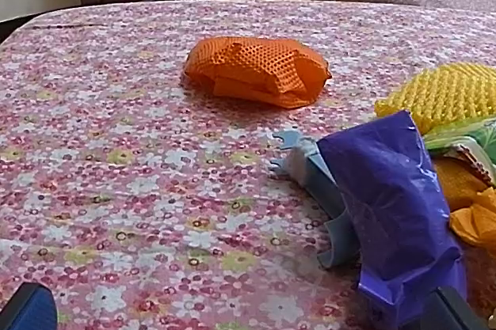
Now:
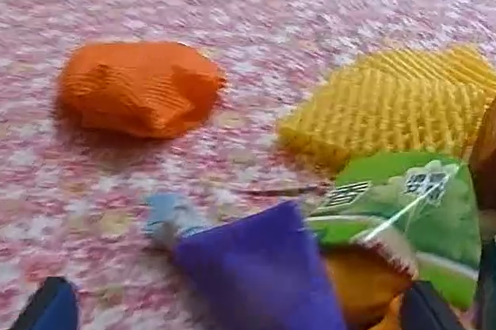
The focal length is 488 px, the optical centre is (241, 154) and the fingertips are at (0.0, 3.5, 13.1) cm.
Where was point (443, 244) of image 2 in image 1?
out of view
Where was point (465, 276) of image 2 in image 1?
out of view
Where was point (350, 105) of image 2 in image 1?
[433, 92]
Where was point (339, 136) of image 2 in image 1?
[426, 111]
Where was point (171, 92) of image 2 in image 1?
[293, 69]
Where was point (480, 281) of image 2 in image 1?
out of view
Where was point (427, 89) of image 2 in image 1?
[494, 83]
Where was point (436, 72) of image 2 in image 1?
out of view
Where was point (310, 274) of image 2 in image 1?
[420, 159]
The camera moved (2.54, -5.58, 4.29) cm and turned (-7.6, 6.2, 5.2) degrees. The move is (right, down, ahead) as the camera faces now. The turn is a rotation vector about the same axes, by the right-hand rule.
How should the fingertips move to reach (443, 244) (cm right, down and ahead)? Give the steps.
In image 1: out of view, so can't triangulate
Depth by eye ~ 13.9 cm
Right of the camera ~ 6.2 cm
Down from the camera ~ 2.8 cm
Offset = (right, down, depth) - fingertips = (6.2, 2.8, 13.9) - (0.0, 3.5, 13.1) = (6.2, -0.7, 0.8) cm
Between the fingers? no
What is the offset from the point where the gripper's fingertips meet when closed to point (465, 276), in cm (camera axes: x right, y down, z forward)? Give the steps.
In image 1: out of view, so can't triangulate
Depth by eye ~ 13.7 cm
Right of the camera ~ 7.0 cm
Down from the camera ~ 3.8 cm
Offset = (right, down, depth) - fingertips = (7.0, 3.8, 13.7) - (0.0, 3.5, 13.1) = (7.0, 0.3, 0.6) cm
Between the fingers? no
